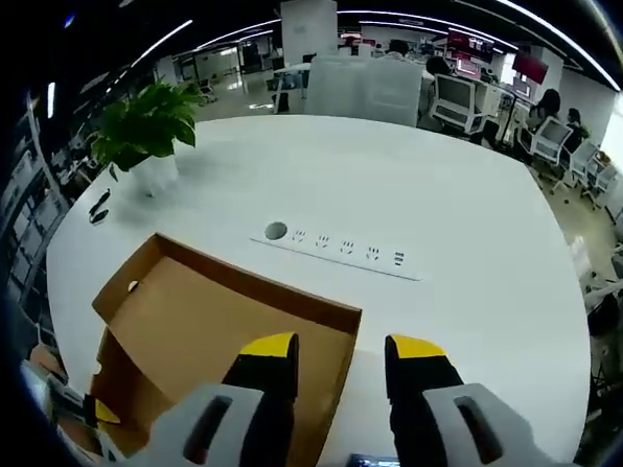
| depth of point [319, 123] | 710 mm. |
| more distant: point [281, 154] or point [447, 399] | Point [281, 154]. |
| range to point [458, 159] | 509 mm. |
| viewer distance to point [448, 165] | 488 mm. |
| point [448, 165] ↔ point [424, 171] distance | 100 mm. |
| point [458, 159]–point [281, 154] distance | 511 mm. |
